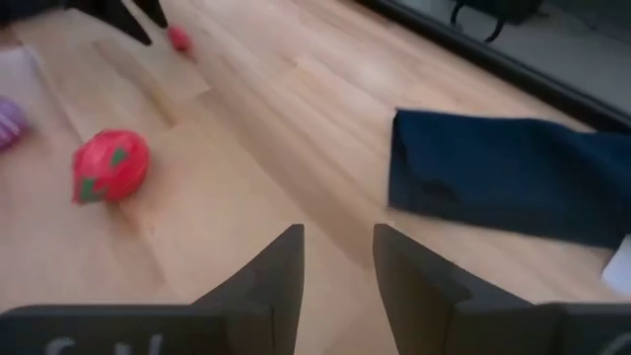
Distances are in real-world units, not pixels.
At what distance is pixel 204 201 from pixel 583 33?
2314 millimetres

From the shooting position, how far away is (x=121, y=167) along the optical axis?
9.47 inches

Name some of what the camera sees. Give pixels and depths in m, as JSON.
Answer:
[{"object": "navy cloth", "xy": [513, 187], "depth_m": 0.261}]

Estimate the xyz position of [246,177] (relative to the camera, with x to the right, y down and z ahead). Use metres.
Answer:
(-0.058, -0.001, 0.279)

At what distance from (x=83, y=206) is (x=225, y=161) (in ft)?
0.394

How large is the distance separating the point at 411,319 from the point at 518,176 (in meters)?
0.245

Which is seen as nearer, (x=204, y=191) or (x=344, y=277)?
(x=344, y=277)

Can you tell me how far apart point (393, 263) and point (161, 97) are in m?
0.333

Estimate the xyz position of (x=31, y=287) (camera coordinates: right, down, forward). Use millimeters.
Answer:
(-199, 76, 223)

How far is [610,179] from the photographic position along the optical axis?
0.246 m

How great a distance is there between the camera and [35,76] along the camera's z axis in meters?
0.361

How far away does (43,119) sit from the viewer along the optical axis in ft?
1.051

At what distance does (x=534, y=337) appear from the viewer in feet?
0.133

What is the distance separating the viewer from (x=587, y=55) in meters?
1.629

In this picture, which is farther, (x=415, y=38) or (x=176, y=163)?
(x=415, y=38)

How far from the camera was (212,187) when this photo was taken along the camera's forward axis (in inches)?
10.76

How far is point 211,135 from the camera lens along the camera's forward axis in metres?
0.308

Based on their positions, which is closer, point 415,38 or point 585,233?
point 585,233
